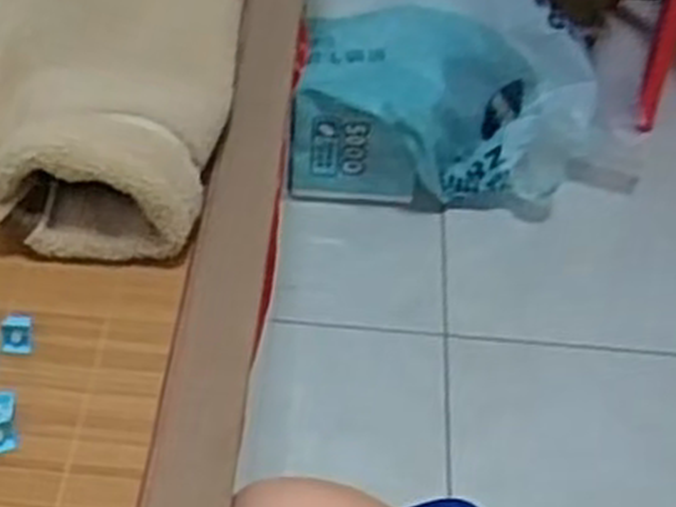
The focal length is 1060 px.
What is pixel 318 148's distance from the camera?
54.49 inches

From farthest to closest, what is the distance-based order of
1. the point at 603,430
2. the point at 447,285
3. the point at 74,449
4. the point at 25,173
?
the point at 447,285 → the point at 603,430 → the point at 25,173 → the point at 74,449

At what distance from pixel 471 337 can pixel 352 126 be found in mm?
305

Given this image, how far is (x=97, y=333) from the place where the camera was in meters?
0.606

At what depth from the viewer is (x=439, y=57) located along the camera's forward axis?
1423 mm

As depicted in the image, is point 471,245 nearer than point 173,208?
No

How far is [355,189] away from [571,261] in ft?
0.957

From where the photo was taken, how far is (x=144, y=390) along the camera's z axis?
578 millimetres

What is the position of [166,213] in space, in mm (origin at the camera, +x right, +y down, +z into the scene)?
(-102, -24, 628)

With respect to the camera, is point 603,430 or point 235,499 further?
point 603,430

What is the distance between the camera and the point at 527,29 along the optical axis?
1.524 meters

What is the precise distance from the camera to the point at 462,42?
145.0 centimetres

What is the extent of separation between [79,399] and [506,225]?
939 millimetres

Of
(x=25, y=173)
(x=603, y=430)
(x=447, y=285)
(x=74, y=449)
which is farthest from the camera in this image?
(x=447, y=285)

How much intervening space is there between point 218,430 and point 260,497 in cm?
4.5

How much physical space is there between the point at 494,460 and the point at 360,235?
406 mm

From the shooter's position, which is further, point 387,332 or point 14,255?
point 387,332

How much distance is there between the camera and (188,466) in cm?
54.9

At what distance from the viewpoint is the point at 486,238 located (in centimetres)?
141.0

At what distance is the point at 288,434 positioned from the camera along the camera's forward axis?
1.105 meters

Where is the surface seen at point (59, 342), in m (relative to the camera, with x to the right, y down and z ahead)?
(-0.160, 0.051, 0.598)

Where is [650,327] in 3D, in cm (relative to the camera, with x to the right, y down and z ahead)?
(37.5, 9.0, 132.0)

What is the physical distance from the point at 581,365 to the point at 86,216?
781 mm
